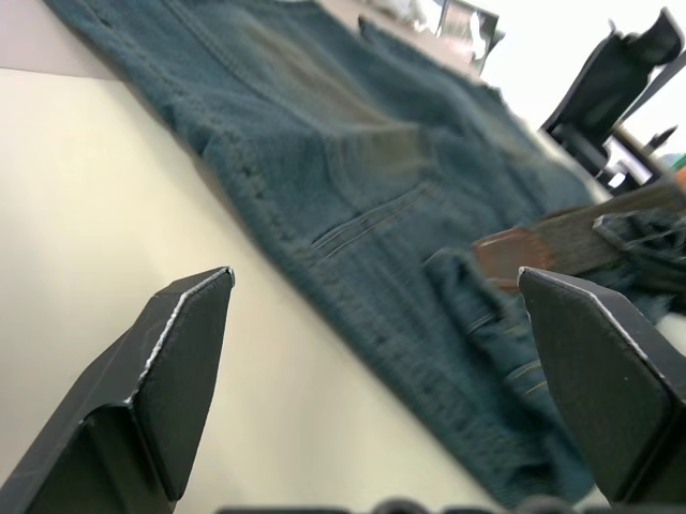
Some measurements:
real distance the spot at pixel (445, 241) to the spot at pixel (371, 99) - 15.1 centimetres
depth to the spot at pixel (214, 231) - 16.4 centimetres
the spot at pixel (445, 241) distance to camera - 24.0 centimetres
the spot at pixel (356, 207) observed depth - 21.8 centimetres
